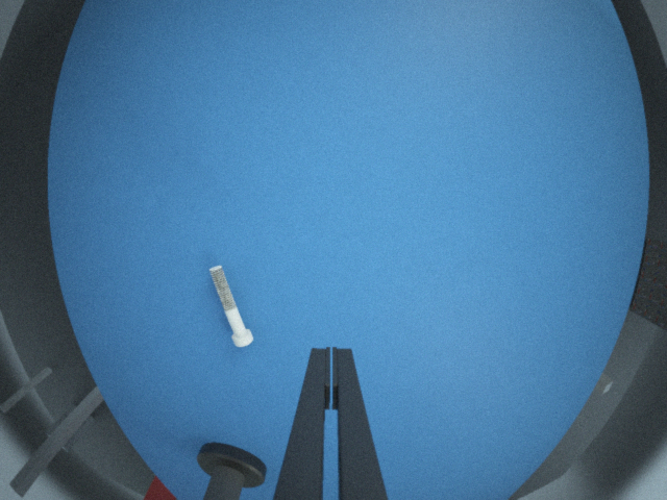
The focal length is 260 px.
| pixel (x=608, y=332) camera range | 20.5 centimetres |
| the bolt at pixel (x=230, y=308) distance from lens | 17.5 centimetres |
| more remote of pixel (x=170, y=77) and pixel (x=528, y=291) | pixel (x=528, y=291) |
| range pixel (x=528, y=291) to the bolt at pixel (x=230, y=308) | 24.9 centimetres |
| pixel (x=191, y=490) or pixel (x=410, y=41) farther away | pixel (x=191, y=490) |
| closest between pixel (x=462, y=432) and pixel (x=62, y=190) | pixel (x=62, y=190) |
